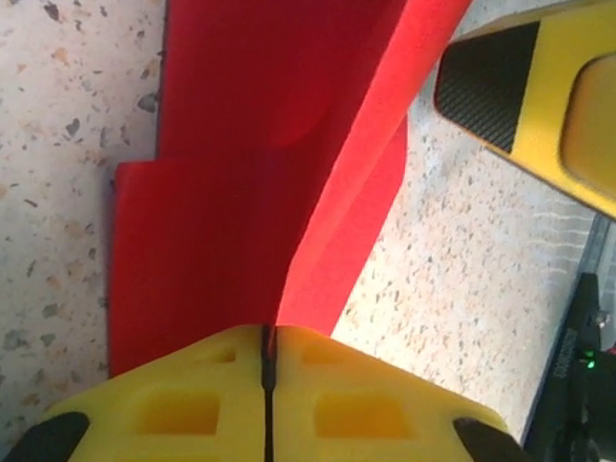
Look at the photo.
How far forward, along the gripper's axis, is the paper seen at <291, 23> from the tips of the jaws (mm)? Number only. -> 29
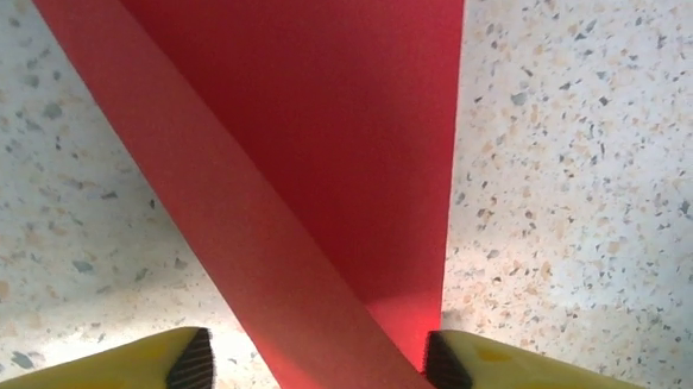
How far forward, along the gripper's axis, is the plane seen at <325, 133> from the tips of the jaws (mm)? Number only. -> 33
